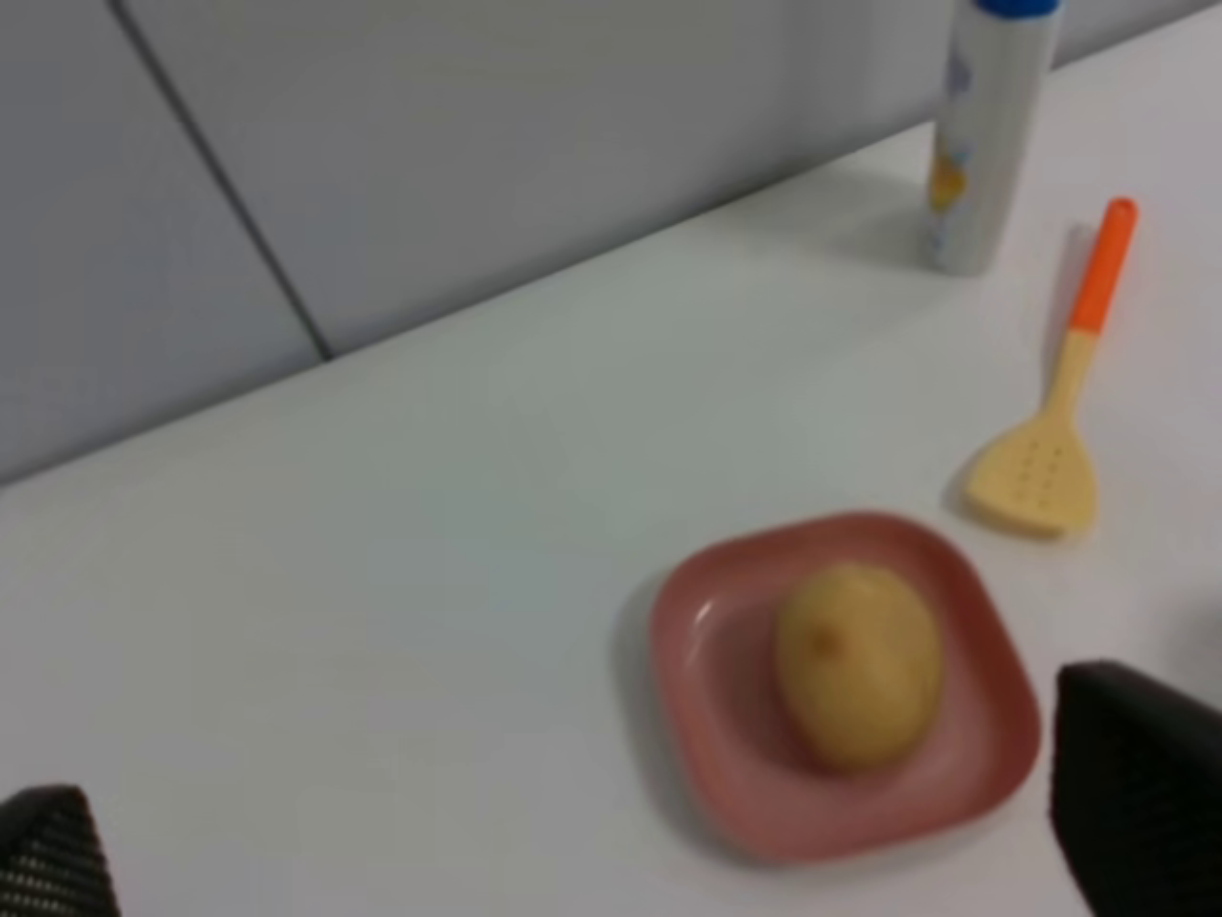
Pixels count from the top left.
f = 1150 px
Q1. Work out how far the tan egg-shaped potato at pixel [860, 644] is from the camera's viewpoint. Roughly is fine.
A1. 42 cm

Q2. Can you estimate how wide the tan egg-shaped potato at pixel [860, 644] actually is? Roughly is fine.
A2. 6 cm

